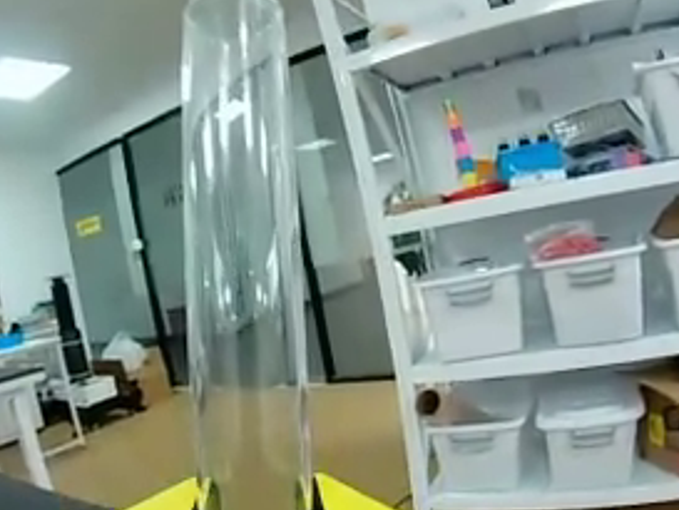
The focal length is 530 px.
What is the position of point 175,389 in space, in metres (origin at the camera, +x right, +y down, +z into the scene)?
(-1.276, 1.052, 3.892)

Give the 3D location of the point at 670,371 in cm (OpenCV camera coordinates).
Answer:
(90.6, 29.3, 119.6)

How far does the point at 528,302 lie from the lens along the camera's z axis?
4.760ft

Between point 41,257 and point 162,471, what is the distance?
3.083 meters

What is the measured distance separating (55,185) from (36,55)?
6.463ft

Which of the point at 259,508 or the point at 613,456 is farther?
the point at 613,456

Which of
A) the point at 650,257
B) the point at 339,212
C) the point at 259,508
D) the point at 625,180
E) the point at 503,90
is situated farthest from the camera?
the point at 339,212

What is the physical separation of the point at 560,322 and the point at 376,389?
2.015 m

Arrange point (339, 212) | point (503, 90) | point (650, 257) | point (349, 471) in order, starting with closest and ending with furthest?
point (650, 257) → point (503, 90) → point (349, 471) → point (339, 212)

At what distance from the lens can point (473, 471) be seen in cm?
137.0

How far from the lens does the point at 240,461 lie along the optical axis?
3.53 inches

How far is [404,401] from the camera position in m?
1.437

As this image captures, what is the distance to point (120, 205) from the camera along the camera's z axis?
4167 mm

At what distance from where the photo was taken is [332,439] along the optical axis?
2468mm

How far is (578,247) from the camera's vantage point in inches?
46.16

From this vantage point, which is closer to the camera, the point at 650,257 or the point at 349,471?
the point at 650,257

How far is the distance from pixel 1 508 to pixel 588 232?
1238 millimetres

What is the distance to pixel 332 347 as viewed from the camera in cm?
346.6

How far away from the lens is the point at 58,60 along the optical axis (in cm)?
330.4

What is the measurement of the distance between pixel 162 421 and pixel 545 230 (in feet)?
9.136

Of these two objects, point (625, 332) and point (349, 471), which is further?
point (349, 471)

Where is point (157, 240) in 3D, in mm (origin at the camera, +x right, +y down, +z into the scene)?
(-1427, -129, 3990)

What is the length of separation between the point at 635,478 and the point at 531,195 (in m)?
0.815
